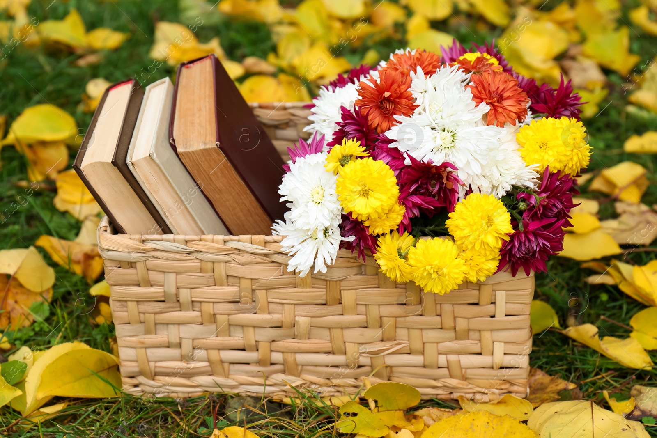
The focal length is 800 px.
Query: Distance of the brown book cover at [238, 154] relative to the woven straw basket at [302, 317]? Roughly is fine. Answer in a sentence.
Result: A string stretched from the woven straw basket at [302, 317] to the brown book cover at [238, 154] would measure 16cm.
Query: What is the depth value of the dry autumn leaf at [612, 347]? Roughly is fine. Answer in a sentence.
Result: In camera coordinates, the dry autumn leaf at [612, 347] has a depth of 77cm.
Query: From where this photo was taken, how far away is the woven straw basket at [302, 317]? Roughly is fine. Answer in a sentence.
Result: The distance between the lens and the woven straw basket at [302, 317] is 70cm.
